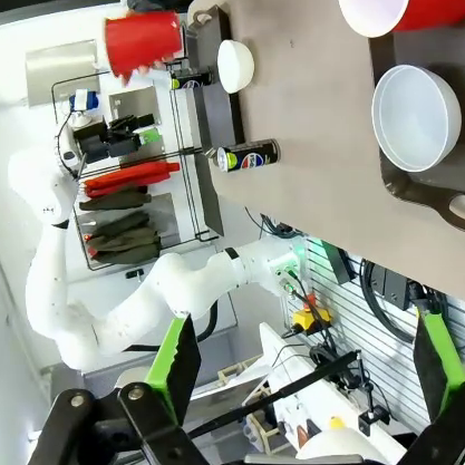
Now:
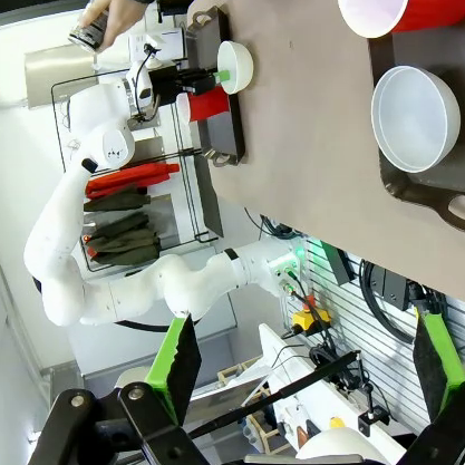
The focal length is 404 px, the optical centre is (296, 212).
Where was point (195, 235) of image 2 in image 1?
[196, 234]
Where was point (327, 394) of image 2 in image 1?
[327, 393]
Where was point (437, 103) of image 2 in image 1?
[438, 102]
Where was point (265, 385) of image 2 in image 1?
[266, 384]
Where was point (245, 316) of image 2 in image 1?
[246, 314]
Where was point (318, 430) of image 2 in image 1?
[318, 430]
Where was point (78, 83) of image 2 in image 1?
[79, 81]
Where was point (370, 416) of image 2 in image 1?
[371, 415]
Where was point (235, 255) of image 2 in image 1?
[236, 255]
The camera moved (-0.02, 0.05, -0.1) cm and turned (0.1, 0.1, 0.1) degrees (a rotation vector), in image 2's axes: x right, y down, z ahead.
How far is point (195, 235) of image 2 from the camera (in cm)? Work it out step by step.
In image 1: (196, 234)
Lens distortion: small
With the camera's turn undone = (196, 234) rotated by (-0.1, -0.1, -0.1) degrees = (195, 235)
Disparity in x = 195 − 195 = 0 px, too small to triangulate
Depth by eye ≈ 440.1 cm
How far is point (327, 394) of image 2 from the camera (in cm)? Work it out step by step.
In image 1: (327, 393)
Lens distortion: too large to triangulate
Depth by eye ≈ 104.4 cm
